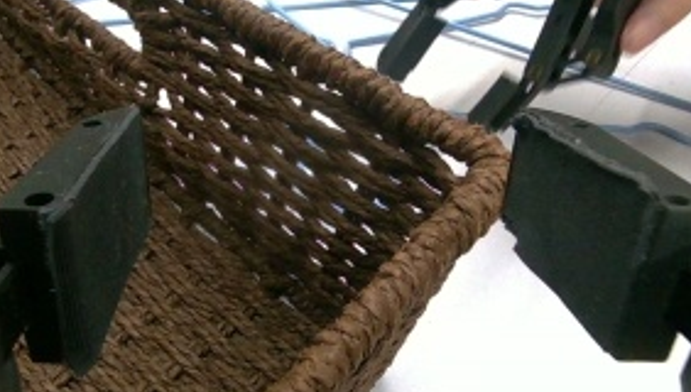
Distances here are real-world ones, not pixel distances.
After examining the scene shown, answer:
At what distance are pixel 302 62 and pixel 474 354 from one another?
0.144 metres

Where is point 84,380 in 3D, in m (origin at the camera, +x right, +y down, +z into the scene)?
(-0.096, 0.068, 0.187)

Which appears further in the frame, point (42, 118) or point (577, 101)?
point (577, 101)

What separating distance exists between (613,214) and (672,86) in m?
0.362

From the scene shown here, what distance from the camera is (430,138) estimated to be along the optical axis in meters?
0.135

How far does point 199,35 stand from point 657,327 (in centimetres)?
15.6

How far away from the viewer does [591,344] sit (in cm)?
24.1

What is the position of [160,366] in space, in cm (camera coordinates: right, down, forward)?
(-7.0, 6.4, 19.6)

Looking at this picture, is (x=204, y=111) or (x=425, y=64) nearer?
(x=204, y=111)

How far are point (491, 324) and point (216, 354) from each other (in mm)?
118

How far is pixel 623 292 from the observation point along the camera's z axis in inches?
3.32

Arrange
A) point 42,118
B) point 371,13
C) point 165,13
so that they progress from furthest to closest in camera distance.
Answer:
1. point 371,13
2. point 42,118
3. point 165,13

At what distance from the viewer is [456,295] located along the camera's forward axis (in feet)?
0.803

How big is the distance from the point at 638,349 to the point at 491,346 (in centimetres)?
15.0

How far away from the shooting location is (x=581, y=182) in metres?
0.091

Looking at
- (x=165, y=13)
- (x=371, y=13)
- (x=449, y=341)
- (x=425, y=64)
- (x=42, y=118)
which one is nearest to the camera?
(x=165, y=13)

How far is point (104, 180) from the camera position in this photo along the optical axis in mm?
85

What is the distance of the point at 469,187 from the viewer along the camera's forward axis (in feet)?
0.360

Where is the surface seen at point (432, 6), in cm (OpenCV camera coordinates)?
(4.2, -9.4, 26.6)

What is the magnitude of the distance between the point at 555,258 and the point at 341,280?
103mm

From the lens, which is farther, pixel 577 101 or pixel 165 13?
pixel 577 101

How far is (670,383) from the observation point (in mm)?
235

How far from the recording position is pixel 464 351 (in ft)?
0.746
